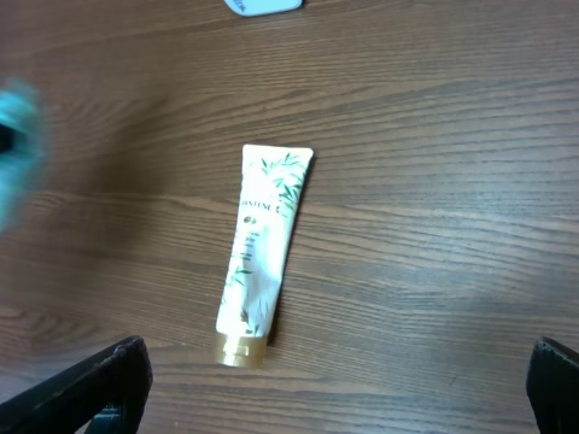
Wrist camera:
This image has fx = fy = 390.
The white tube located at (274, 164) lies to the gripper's left.
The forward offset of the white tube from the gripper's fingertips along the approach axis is thirty centimetres.
